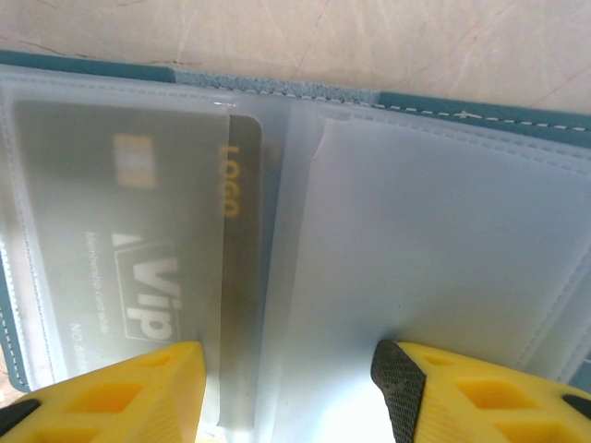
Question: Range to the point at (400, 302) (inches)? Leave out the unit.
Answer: 3.3

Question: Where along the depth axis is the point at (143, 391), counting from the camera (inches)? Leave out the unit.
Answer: 2.6

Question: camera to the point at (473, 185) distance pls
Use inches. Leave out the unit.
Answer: 2.9

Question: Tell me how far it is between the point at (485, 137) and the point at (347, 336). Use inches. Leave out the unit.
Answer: 2.1

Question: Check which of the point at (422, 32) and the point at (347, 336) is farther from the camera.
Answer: point at (347, 336)

